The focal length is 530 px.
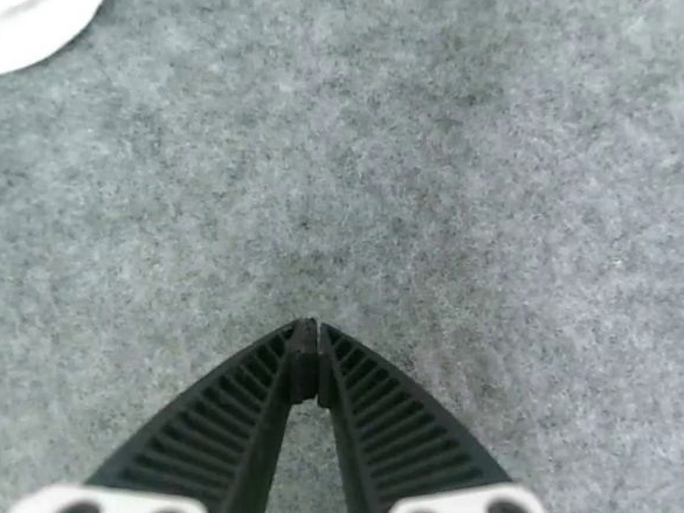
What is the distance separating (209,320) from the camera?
13.6cm

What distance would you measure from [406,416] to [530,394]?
2.20 inches

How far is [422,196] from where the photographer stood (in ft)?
0.461

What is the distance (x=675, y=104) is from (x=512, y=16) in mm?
52

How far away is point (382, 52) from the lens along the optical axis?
143 mm

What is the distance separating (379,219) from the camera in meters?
0.140

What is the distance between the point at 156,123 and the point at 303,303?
0.201ft

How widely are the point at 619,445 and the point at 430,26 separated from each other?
123 millimetres

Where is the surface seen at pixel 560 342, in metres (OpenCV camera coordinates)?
(0.058, 0.023, 0.139)

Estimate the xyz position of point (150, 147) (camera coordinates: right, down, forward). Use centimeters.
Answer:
(-5.0, -2.8, 13.9)

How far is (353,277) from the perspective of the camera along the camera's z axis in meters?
0.138

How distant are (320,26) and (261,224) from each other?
2.24 inches

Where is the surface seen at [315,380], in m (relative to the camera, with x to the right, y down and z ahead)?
(-0.006, 0.028, 0.118)

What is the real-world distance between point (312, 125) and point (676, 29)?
0.107m

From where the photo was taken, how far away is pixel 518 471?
136 mm

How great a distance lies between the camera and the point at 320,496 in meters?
0.133

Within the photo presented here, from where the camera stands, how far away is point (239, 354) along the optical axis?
0.362 ft

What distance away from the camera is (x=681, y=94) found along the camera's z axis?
0.146m
